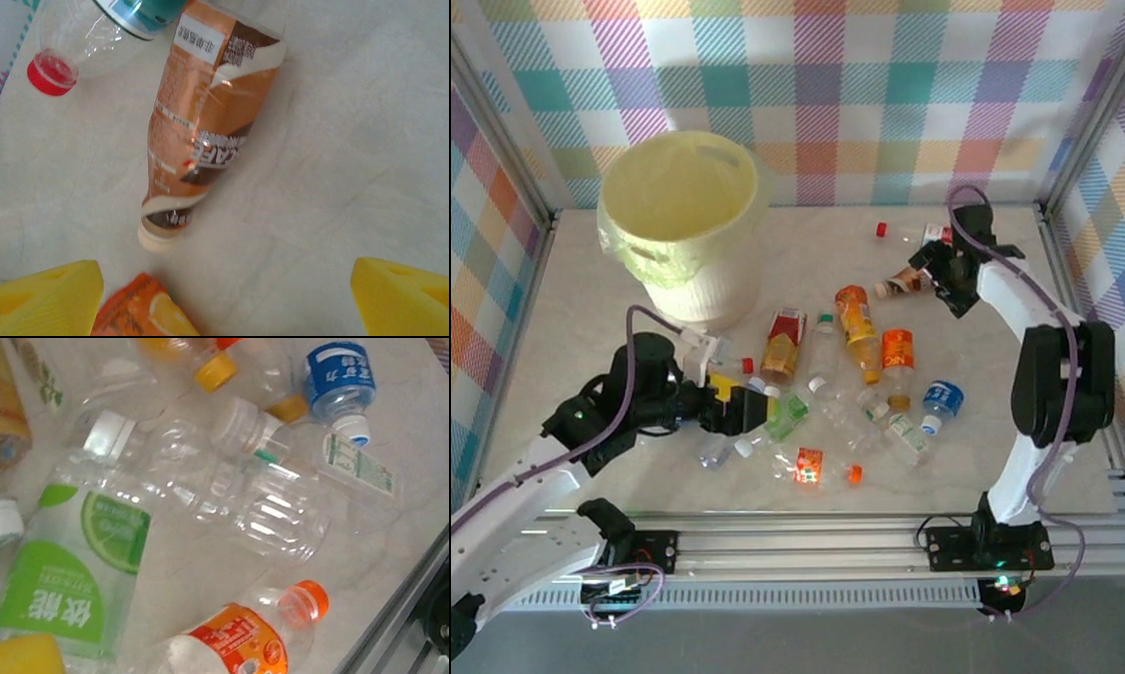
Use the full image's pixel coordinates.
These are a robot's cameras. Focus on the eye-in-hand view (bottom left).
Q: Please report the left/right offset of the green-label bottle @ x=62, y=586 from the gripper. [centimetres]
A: Something like 10.6 centimetres to the left.
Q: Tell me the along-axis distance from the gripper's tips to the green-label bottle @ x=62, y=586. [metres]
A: 0.103 metres more.
